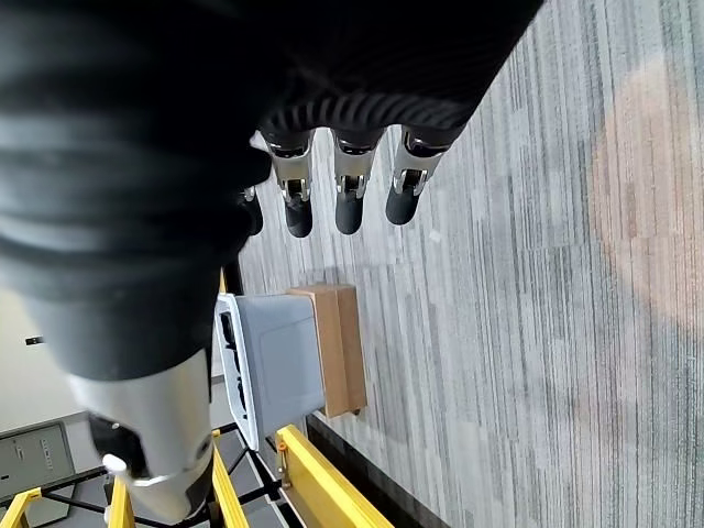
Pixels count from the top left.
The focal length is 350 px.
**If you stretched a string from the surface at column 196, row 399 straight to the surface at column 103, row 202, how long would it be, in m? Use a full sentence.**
Going straight from the surface at column 196, row 399 to the surface at column 103, row 202 covers 0.045 m.

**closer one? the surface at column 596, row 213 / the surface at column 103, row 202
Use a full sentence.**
Between the surface at column 103, row 202 and the surface at column 596, row 213, the nearer to the camera turns out to be the surface at column 103, row 202.

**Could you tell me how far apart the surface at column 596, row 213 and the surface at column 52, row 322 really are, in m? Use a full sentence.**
The surface at column 52, row 322 lies at a distance from the surface at column 596, row 213 of about 0.598 m.

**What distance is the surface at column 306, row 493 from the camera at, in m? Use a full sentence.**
The distance between the lens and the surface at column 306, row 493 is 1.117 m.

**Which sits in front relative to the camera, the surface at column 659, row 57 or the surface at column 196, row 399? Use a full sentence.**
In the comparison between the surface at column 659, row 57 and the surface at column 196, row 399, the closer to the camera is the surface at column 196, row 399.

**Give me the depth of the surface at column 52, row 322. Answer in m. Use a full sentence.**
Relative to the camera, the surface at column 52, row 322 sits at a depth of 0.057 m.

